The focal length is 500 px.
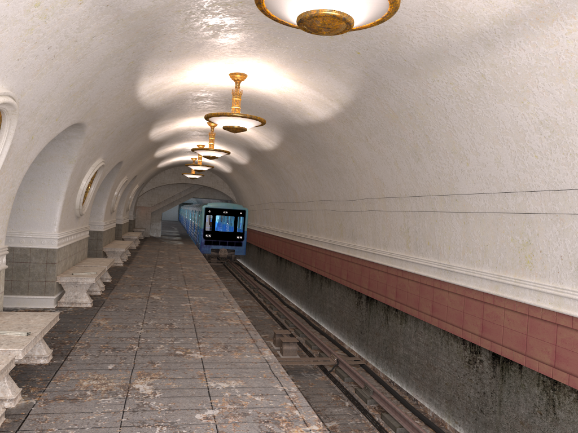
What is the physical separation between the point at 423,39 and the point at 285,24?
1921 mm

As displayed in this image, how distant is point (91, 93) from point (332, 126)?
431 centimetres

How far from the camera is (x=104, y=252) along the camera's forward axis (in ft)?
47.7

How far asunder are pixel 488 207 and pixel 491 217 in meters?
0.13

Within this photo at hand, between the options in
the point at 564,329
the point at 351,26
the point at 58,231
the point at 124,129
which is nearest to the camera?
the point at 351,26

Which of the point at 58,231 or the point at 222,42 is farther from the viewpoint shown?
the point at 58,231

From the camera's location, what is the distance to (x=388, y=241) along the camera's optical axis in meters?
8.90

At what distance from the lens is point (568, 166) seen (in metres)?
4.65

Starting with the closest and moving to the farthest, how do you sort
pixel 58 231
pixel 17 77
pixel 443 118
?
pixel 17 77
pixel 443 118
pixel 58 231

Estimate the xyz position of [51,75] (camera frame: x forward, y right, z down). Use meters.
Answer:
(4.70, -2.23, -1.33)

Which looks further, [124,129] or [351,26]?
[124,129]

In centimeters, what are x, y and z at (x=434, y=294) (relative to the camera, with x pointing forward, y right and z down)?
(733, 213, 114)

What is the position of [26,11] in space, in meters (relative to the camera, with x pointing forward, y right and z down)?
(3.46, -1.82, -1.42)

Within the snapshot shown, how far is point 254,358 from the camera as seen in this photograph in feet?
20.0

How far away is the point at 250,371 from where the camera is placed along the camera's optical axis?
5.59 meters

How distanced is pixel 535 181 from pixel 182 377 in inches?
164

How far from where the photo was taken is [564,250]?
16.2 feet

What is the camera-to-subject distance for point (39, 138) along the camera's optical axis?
5.62 m

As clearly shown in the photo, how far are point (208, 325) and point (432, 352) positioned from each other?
341cm

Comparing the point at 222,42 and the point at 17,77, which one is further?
the point at 222,42

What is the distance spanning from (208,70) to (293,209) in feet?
26.2

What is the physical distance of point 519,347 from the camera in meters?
5.53

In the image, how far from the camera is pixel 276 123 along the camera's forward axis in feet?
36.3
